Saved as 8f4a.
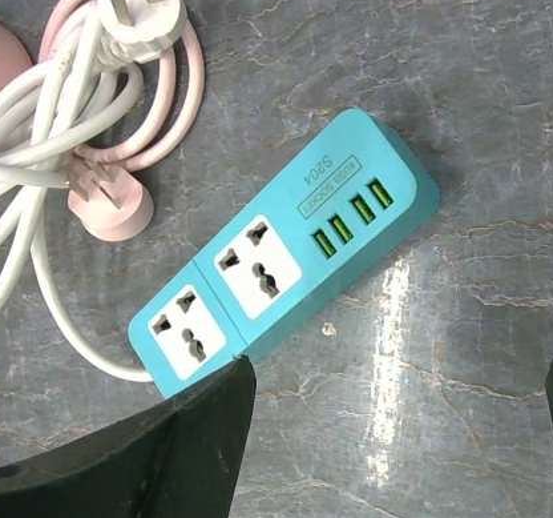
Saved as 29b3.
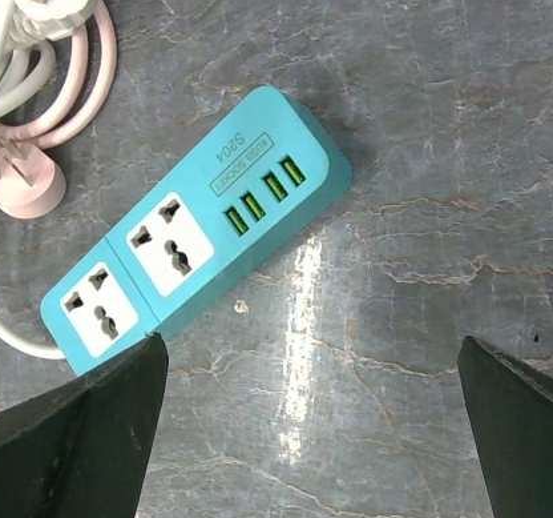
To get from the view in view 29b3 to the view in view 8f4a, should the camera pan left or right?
left
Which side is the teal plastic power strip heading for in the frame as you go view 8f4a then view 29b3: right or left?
left
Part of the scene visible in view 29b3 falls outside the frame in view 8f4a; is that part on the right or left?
right
